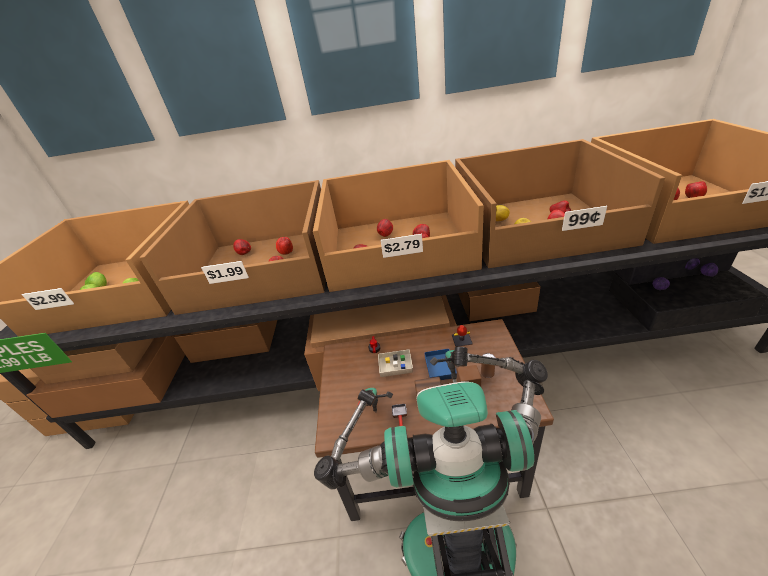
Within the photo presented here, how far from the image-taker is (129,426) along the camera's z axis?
2.898 meters

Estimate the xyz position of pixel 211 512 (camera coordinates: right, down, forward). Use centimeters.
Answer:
(-108.7, 141.5, 227.0)

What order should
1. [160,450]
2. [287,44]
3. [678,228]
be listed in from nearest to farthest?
[678,228]
[160,450]
[287,44]

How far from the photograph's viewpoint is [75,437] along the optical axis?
267.1 cm

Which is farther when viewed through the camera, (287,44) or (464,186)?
(287,44)

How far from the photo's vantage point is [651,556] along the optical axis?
1.813 metres

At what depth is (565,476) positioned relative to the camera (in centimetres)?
216.8

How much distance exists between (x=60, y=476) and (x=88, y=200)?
3.506 meters

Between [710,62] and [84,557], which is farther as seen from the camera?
[710,62]

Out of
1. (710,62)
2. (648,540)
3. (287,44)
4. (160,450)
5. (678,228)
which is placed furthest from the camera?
(710,62)

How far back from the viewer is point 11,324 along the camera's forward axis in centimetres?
218.2

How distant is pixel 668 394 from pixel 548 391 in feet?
2.572

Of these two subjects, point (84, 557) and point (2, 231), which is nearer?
point (84, 557)

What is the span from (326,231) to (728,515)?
2707 millimetres

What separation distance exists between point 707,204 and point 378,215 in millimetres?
2034

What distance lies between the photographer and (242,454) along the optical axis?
2.566 metres

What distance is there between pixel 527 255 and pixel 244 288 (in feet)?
5.587

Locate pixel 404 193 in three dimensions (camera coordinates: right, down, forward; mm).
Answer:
(155, -717, 2732)

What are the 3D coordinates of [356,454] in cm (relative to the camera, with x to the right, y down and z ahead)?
(-18.7, 113.5, 245.4)

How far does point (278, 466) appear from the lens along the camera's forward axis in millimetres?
2458

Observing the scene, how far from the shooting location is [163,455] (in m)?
2.644

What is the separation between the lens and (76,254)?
271.5cm

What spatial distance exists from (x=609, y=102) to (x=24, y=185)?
6975 mm
